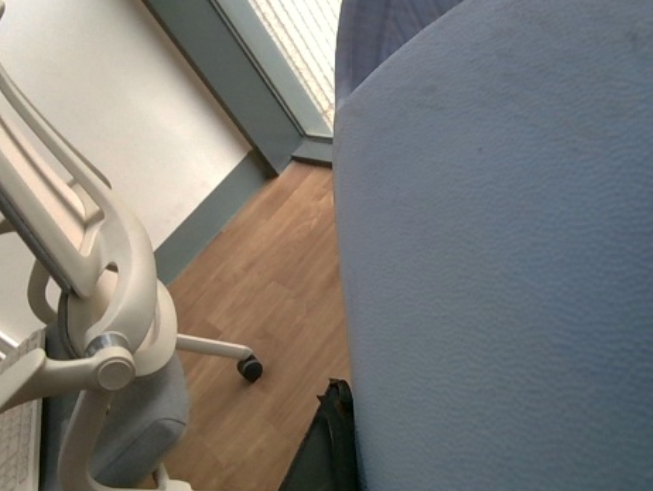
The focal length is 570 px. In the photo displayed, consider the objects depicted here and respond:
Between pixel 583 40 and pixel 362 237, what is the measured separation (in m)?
0.038

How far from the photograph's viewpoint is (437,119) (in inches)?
3.01

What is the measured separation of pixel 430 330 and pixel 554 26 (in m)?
0.039

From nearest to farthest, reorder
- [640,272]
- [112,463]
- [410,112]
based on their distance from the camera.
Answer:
[640,272], [410,112], [112,463]

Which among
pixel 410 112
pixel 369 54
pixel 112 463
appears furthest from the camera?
pixel 112 463

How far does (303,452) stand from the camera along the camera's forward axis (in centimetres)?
7.6

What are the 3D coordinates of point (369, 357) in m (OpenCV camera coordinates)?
(0.006, 0.016, 0.081)

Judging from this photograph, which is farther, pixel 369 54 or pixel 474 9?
pixel 369 54

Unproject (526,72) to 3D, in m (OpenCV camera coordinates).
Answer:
(0.024, -0.020, 0.069)

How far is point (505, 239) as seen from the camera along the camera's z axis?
0.066 metres

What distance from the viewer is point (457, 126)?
0.242 ft

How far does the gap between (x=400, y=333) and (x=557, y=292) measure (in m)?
0.021

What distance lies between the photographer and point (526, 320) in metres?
0.063

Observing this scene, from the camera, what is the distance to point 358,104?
0.092 m

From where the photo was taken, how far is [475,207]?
70mm

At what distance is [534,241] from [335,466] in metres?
0.037

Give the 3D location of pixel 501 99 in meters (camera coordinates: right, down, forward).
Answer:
(0.021, -0.018, 0.070)

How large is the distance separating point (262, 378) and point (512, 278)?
3.381 feet

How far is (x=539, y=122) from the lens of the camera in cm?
6.6

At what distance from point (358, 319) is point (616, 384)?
3.8 cm

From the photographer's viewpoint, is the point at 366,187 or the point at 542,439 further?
the point at 366,187

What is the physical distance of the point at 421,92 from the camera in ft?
0.261

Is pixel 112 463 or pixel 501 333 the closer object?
pixel 501 333
